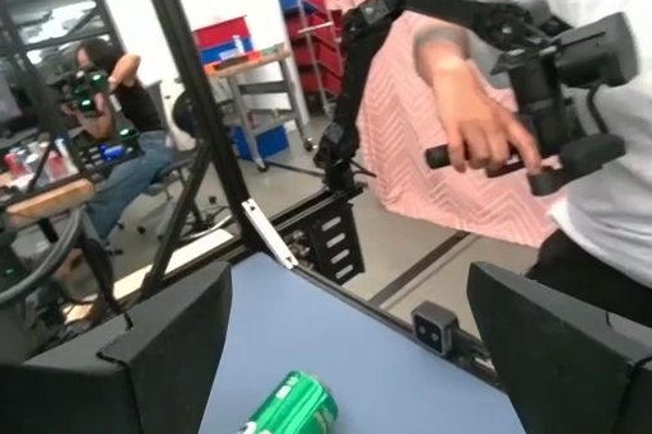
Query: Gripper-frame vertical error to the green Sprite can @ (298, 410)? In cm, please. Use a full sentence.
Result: The up/down move of the end effector in its own frame that lines it up with the green Sprite can @ (298, 410) is 24.9 centimetres down.
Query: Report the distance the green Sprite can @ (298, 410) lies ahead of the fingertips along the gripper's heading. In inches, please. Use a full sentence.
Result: Along the tool axis, the green Sprite can @ (298, 410) sits beyond the tool tip by 7.7 inches.
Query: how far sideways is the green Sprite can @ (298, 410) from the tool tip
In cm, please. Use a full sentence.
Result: The left-right offset of the green Sprite can @ (298, 410) with respect to the end effector is 2.3 centimetres to the left.
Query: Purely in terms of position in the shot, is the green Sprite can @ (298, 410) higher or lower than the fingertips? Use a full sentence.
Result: In the shot, the green Sprite can @ (298, 410) appears lower than the fingertips.
